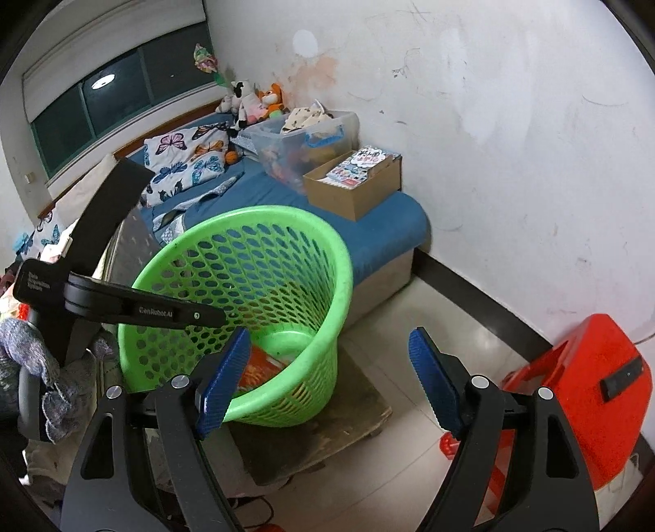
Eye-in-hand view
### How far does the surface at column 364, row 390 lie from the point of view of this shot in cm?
about 35 cm

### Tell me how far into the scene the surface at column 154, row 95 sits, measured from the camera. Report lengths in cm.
about 152 cm

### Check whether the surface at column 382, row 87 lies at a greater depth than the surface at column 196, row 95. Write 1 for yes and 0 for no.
0

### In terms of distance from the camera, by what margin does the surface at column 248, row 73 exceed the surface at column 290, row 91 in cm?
about 24 cm

